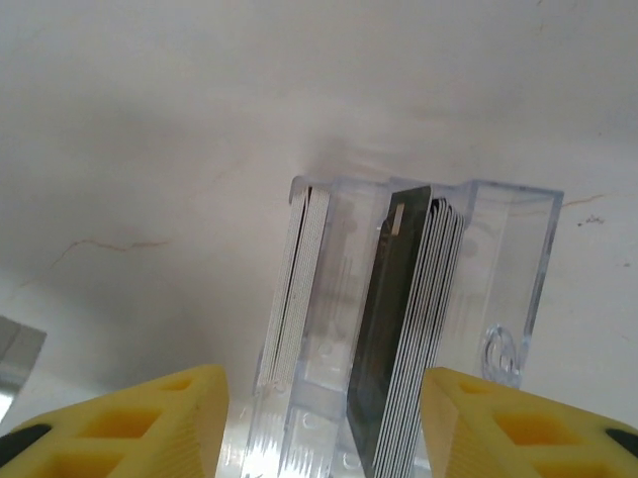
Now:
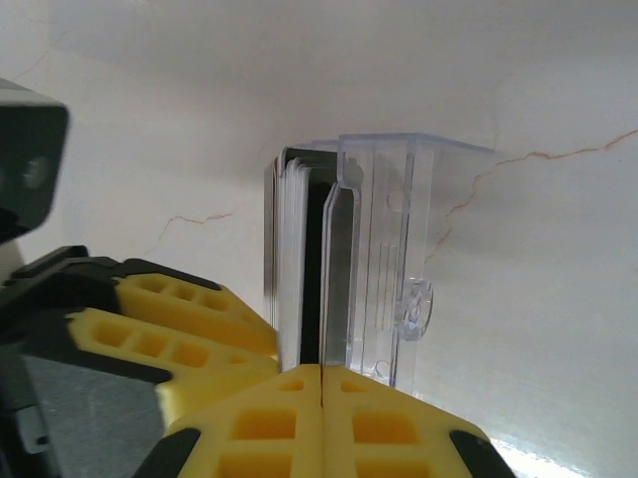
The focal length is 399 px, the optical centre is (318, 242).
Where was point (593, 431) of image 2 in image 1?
hidden
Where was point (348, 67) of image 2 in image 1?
[331, 110]
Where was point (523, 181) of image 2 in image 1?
[488, 233]
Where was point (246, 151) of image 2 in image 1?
[199, 174]
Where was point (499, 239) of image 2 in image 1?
[466, 281]
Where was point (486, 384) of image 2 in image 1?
hidden
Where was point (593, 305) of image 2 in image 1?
[539, 340]
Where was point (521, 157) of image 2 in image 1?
[487, 212]
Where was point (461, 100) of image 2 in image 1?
[439, 158]
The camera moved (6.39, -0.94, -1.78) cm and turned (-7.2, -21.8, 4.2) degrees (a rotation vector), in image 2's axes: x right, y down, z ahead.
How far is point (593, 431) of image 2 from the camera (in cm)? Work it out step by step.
Match in image 1: hidden, so can't triangulate
Depth by eye ~ 16.8 cm
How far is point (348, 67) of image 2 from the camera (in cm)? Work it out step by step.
Match in image 1: (331, 110)
Lens distortion: small
Without the rotation = (331, 110) rotated by (7.2, 21.8, -4.2) degrees = (485, 29)
Parallax in x = 485 - 348 = 137 px
Pixels from centre = 485 - 318 = 167 px
Depth = (focal length * move right - pixels from centre * move ahead) / parallax = (399 * 6.39 - 167 * (-1.78)) / 137 = (2549.61 - (-297.26)) / 137 = 2846.87 / 137 = 20.8 cm
